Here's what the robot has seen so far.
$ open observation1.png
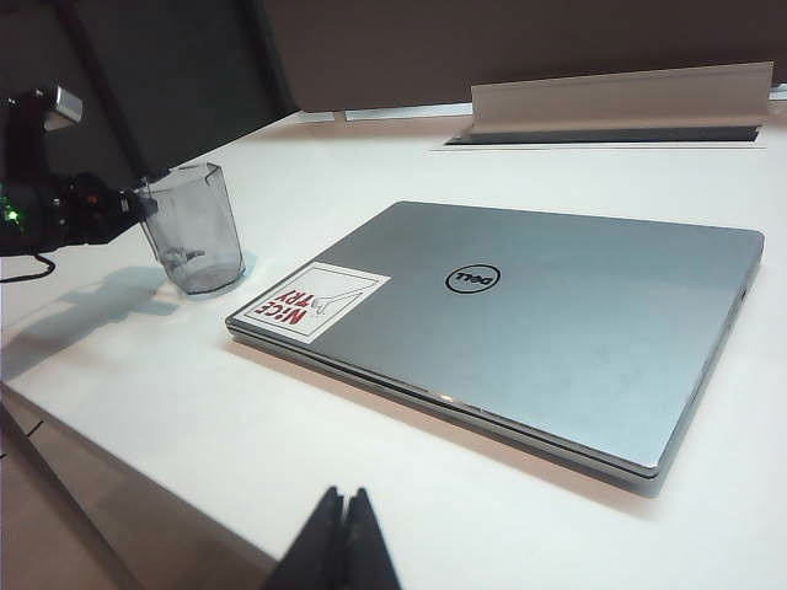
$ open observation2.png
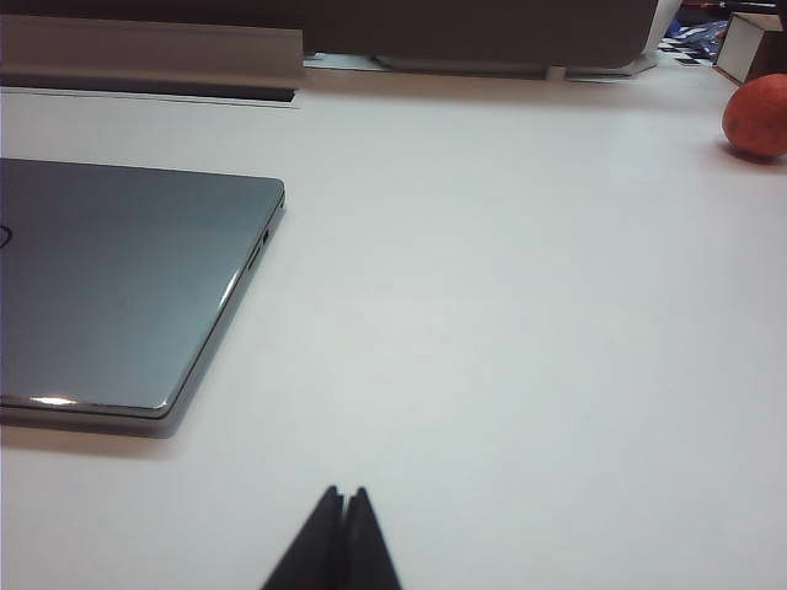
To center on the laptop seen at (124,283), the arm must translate left.
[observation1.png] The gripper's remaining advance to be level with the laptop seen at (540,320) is 22.5 cm.
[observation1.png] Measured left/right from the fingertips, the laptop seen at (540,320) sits 9.1 cm right.
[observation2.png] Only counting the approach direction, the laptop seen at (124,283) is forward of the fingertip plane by 20.0 cm.
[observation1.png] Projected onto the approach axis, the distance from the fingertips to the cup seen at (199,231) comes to 38.2 cm.
